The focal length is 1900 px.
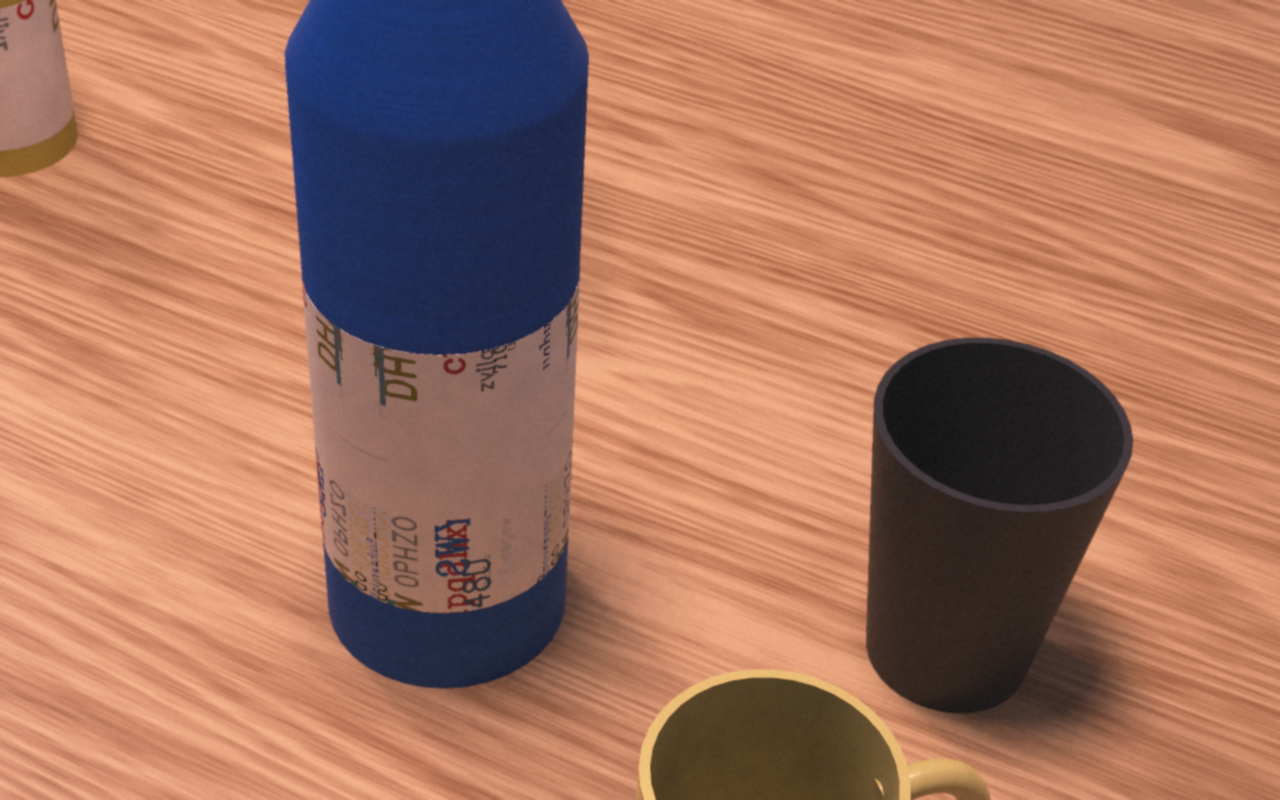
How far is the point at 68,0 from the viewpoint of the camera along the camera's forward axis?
100.9cm

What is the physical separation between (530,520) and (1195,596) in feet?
0.880

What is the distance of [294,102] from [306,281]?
6.6 centimetres

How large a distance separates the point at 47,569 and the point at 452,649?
0.163 m

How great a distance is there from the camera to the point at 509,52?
52.1 centimetres

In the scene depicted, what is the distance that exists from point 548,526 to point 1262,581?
0.942ft

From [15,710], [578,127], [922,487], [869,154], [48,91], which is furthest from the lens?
[869,154]

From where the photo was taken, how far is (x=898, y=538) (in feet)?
2.065

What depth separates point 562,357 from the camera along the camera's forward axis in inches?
23.74

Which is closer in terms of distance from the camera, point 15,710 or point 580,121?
point 580,121

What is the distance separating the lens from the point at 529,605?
2.177ft

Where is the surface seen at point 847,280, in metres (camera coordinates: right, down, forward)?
(0.094, -0.054, 0.863)

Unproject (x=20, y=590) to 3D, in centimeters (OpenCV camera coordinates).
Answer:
(-22.7, 7.0, 69.7)

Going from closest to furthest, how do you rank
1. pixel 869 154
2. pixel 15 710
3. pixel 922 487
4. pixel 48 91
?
pixel 922 487 → pixel 15 710 → pixel 48 91 → pixel 869 154

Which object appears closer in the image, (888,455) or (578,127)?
(578,127)

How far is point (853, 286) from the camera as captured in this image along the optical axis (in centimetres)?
86.0

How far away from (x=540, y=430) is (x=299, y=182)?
4.46 inches

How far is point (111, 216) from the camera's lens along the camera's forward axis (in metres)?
0.869

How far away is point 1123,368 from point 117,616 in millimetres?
433

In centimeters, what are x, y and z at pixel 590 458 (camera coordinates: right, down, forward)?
(-2.0, 2.4, 76.6)

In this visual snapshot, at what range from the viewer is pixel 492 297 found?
0.561m

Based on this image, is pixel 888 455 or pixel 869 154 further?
pixel 869 154

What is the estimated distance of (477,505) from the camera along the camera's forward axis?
0.616m
